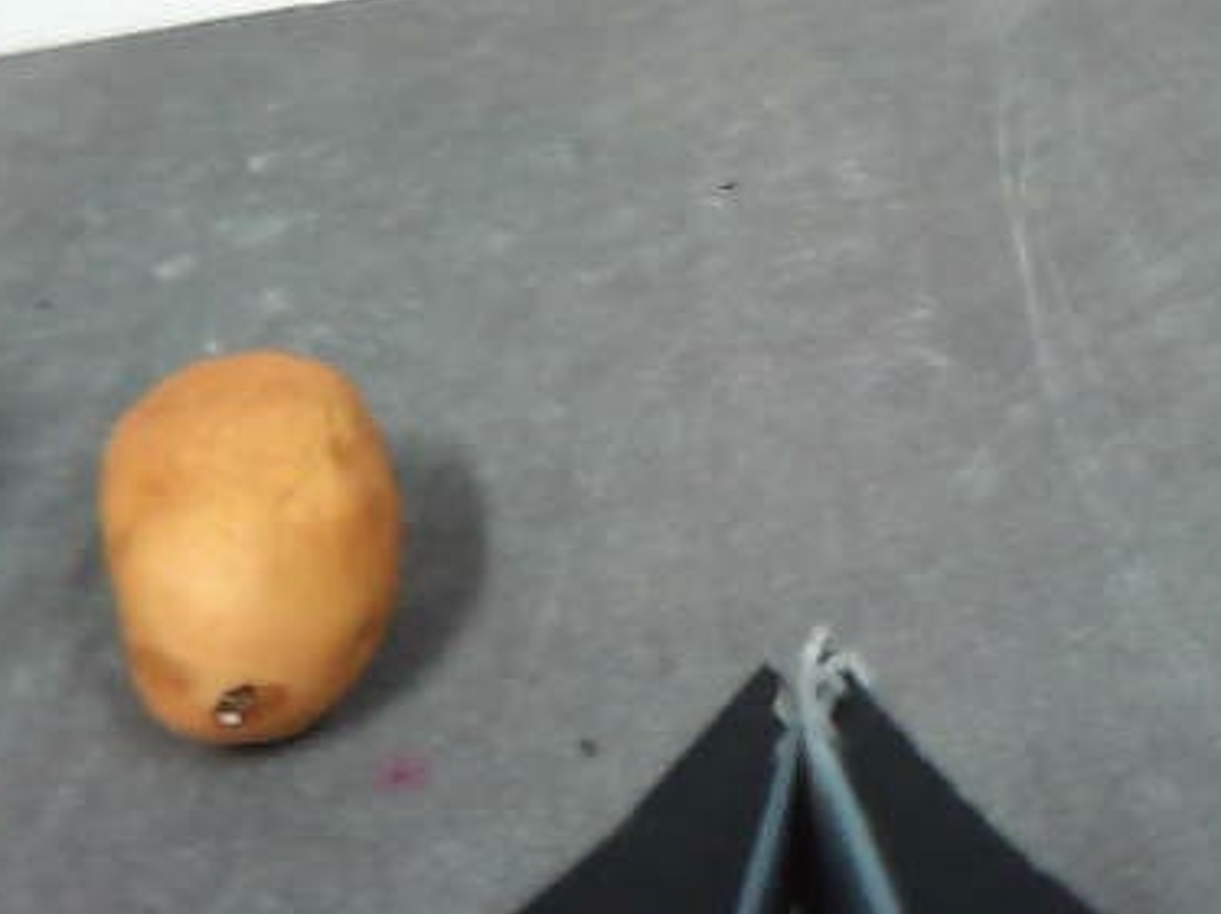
The length of the potato near (253, 546) is about 84 millimetres.
Looking through the camera, the potato near (253, 546) is about 282 millimetres away.
